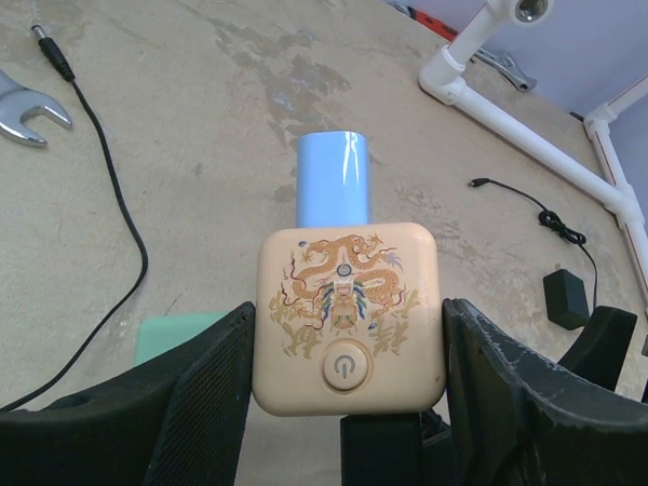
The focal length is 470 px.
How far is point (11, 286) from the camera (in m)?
0.207
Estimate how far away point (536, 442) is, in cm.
7.4
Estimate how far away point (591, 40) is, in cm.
68.7
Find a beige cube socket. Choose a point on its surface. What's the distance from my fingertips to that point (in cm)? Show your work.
Where the fingertips would meet: at (358, 307), depth ~ 14.8 cm
Beige cube socket: at (348, 319), depth ~ 13.4 cm
Ahead = object depth - fingertip depth = 13.4 - 14.8 = -1.4 cm
Right of the fingertips ~ -0.2 cm
Down from the fingertips ~ 0.1 cm
Straight-line distance = sqrt(ahead**2 + right**2 + down**2) = sqrt((-1.4)**2 + (-0.2)**2 + 0.1**2) = 1.4 cm
